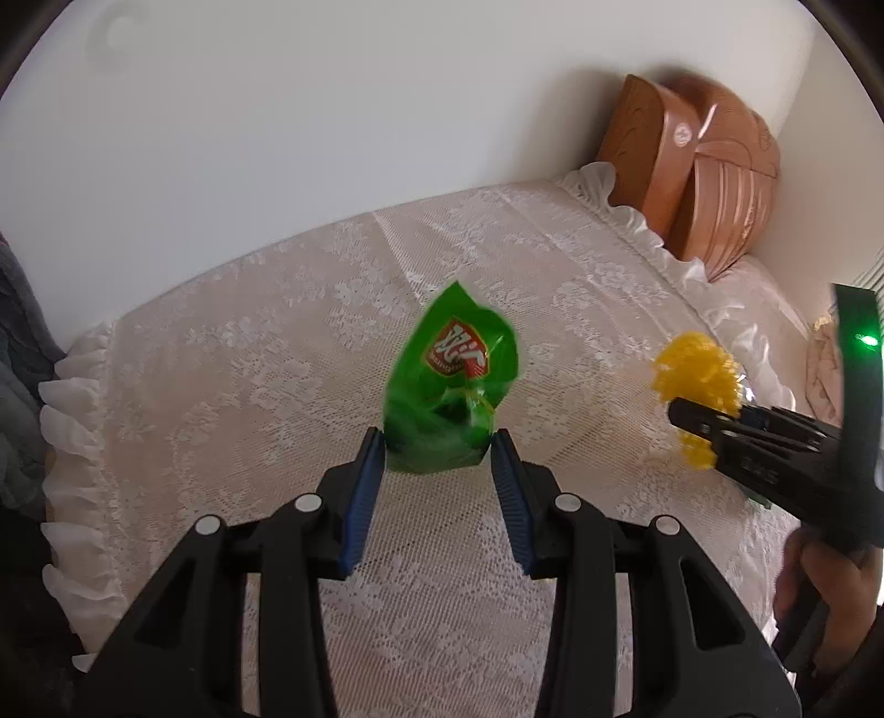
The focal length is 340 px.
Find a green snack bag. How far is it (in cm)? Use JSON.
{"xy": [451, 387], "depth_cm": 11.0}
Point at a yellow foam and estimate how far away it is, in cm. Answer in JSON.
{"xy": [696, 370], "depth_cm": 17.2}
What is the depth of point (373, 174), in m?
0.298
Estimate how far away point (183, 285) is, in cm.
26.3
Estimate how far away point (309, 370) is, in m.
0.224
